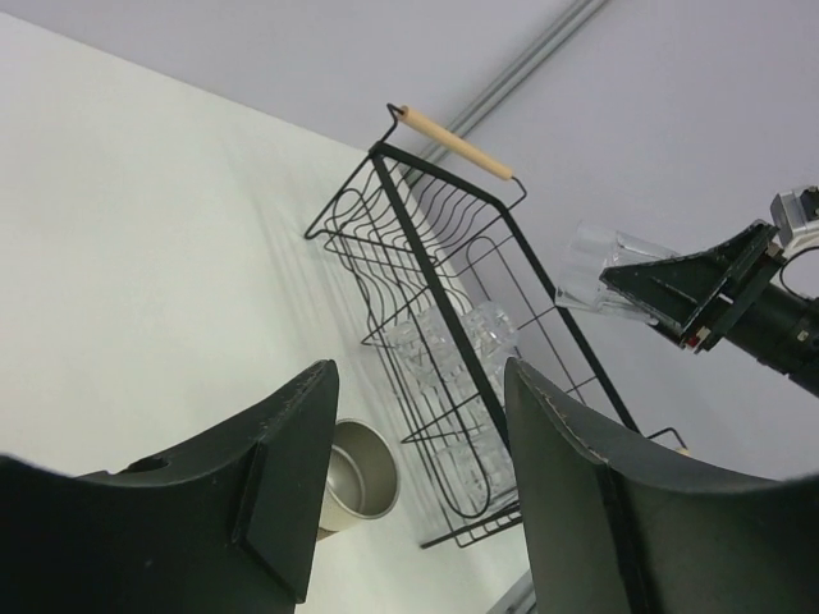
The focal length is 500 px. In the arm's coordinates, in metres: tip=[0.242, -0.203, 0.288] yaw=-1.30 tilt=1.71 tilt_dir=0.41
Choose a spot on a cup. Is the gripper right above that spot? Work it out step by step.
Cup: pixel (362, 472)
Going straight down, the gripper lands: below the picture
Error right in the picture ≈ 0.142 m
Error up in the picture ≈ 0.136 m
Picture right, in the arm's axes = (cos(yaw), sin(yaw)) = (cos(-1.30), sin(-1.30)) = (0.267, -0.964)
Picture up, in the arm's axes = (-sin(yaw), cos(yaw)) = (0.964, 0.267)
Move = error right × picture right + error up × picture up = 0.142 × (0.267, -0.964) + 0.136 × (0.964, 0.267) = (0.169, -0.101) m
Goal = tip + move = (0.242, -0.203) + (0.169, -0.101) = (0.411, -0.304) m
Distance to move = √(0.169² + (-0.101)²) = 0.197 m
Lined up (within 0.02 m)? 0.197 ≥ 0.02, so no
